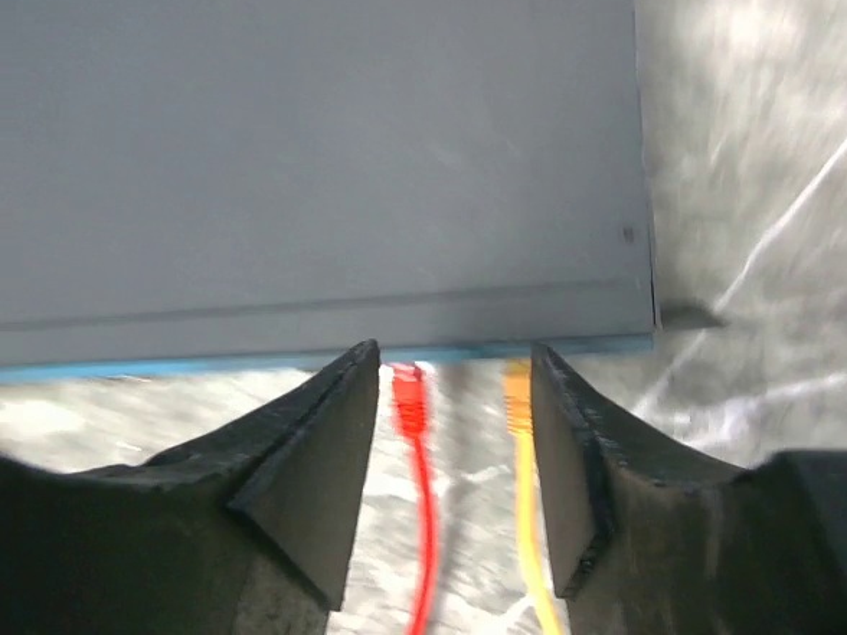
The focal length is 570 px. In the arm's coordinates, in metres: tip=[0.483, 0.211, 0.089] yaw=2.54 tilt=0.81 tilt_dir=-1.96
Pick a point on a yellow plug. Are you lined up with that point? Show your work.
Yellow plug: at (517, 383)
Spot straight below the gripper: (472, 339)
Offset right in the image ≈ 0.012 m
Offset up in the image ≈ -0.016 m
Image right, in the arm's axes = (cos(yaw), sin(yaw)) = (cos(2.54), sin(2.54)) = (-0.824, 0.566)
Image up, in the arm's axes = (-sin(yaw), cos(yaw)) = (-0.566, -0.824)
Move = offset right · image right + offset up · image up = 0.012 · (-0.824, 0.566) + (-0.016) · (-0.566, -0.824) = (-0.001, 0.020) m
Goal = tip + move = (0.483, 0.211) + (-0.001, 0.020) = (0.482, 0.231) m
Distance to move = √((-0.001)² + 0.020²) = 0.02002 m
Lined up (within 0.02 m)? 0.02002 ≥ 0.02, so no
